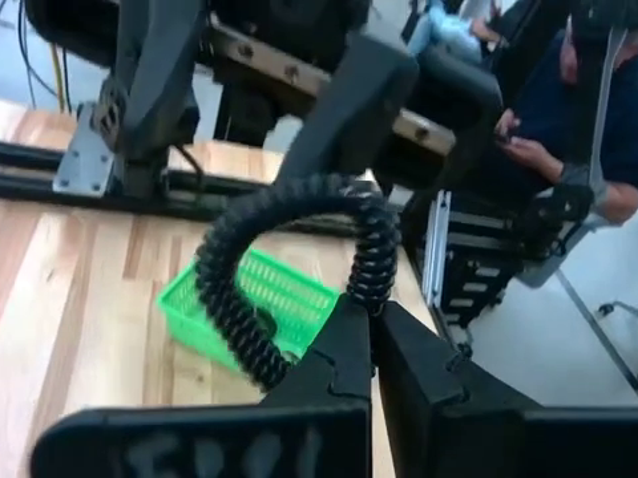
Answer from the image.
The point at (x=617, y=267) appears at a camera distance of 252 cm.
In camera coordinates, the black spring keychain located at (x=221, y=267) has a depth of 9 cm.
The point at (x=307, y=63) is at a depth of 18 cm.
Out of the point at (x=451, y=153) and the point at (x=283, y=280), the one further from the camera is the point at (x=283, y=280).
